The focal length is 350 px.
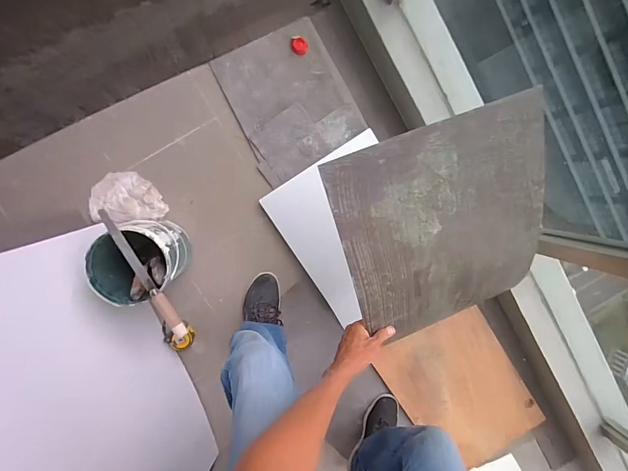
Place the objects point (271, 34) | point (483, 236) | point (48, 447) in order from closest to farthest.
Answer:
point (483, 236)
point (48, 447)
point (271, 34)

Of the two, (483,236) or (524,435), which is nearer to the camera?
(483,236)

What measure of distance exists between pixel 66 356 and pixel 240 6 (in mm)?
854

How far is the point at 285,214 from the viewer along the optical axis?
3.066 feet

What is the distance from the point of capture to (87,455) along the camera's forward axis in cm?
76.1

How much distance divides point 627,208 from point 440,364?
602 millimetres

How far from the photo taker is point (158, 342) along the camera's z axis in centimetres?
92.9

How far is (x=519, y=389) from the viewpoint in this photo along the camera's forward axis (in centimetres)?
102.8

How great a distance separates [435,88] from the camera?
0.81 m

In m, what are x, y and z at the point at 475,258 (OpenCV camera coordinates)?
(0.279, 0.039, 0.597)

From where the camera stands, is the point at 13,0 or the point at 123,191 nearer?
the point at 13,0

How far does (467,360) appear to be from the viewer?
1015 millimetres

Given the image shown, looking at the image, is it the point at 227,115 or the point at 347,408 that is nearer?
the point at 227,115

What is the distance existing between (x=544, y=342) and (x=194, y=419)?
95.7 cm

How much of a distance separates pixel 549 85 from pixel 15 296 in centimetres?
123.2

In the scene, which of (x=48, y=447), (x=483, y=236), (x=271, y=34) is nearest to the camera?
(x=483, y=236)

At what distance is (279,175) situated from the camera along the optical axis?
0.93 meters

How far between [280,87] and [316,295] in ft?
1.85

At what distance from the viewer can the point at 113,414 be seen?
2.694 ft

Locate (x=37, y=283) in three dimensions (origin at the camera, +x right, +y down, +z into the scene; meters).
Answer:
(-0.550, 0.095, 0.705)

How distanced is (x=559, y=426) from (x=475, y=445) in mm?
246

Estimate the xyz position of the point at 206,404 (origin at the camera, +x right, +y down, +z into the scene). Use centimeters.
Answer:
(-29.2, 46.0, 96.1)

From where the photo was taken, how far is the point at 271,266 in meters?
0.99
